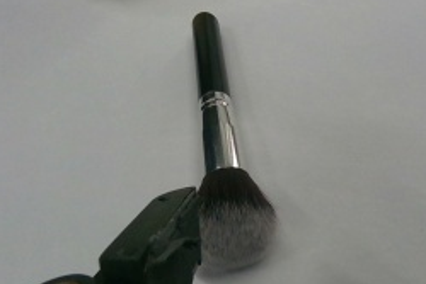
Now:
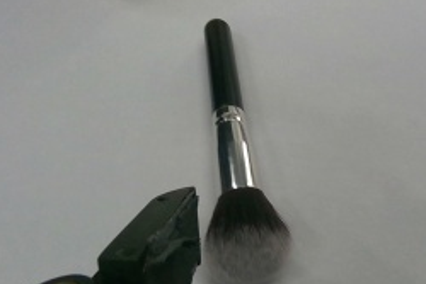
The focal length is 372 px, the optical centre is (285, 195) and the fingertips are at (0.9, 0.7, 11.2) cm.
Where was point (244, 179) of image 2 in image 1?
[228, 160]
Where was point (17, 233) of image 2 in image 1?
[9, 229]
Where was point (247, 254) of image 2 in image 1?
[229, 231]
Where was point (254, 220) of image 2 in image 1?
[236, 197]
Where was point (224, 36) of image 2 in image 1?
[211, 28]
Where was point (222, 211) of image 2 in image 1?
[204, 190]
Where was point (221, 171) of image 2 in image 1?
[205, 154]
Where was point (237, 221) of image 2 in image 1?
[218, 199]
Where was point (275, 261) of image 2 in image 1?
[259, 239]
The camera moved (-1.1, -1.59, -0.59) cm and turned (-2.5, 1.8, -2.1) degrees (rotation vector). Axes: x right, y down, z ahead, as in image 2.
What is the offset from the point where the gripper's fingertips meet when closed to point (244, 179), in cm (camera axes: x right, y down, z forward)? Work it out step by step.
In image 1: (228, 160)
Lens distortion: small
Without the rotation = (228, 160) rotated by (2.5, -1.8, 2.1) degrees = (217, 141)
Shift in y = 141 - 179 = -38 px
Pixels from centre = 141 - 195 = -54 px
Depth = (focal length · move down - pixels from centre · move ahead) / shift = (372 · (-1.59) - (-54) · (-0.59)) / (-38) = (-591.48 - 31.86) / (-38) = -623.34 / (-38) = 16.4 cm
Right of the camera = (x - centre x) · depth / focal length = (244 - 285) · 16.4 / 372 = -1.8 cm
Down from the camera = (y - centre y) · depth / focal length = (179 - 195) · 16.4 / 372 = -0.7 cm
From the fingertips = (right, down, depth) - fingertips = (-1.8, -0.7, 16.4) - (0.9, 0.7, 11.2) = (-2.7, -1.4, 5.2) cm
Would closing now pinch that exact spot? no
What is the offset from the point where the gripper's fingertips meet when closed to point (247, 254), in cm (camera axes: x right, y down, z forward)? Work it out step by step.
In image 1: (229, 231)
Lens distortion: small
Without the rotation = (229, 231) rotated by (2.5, -1.8, 2.1) degrees = (216, 213)
Shift in y = 213 - 254 = -41 px
Pixels from centre = 213 - 195 = 18 px
Depth = (focal length · move down - pixels from centre · move ahead) / shift = (372 · (-1.59) - 18 · (-0.59)) / (-41) = (-591.48 - (-10.62)) / (-41) = -580.86 / (-41) = 14.2 cm
Right of the camera = (x - centre x) · depth / focal length = (247 - 285) · 14.2 / 372 = -1.5 cm
Down from the camera = (y - centre y) · depth / focal length = (254 - 195) · 14.2 / 372 = 2.3 cm
From the fingertips = (right, down, depth) - fingertips = (-1.5, 2.3, 14.2) - (0.9, 0.7, 11.2) = (-2.4, 1.6, 3.0) cm
Would closing now pinch that exact spot? no
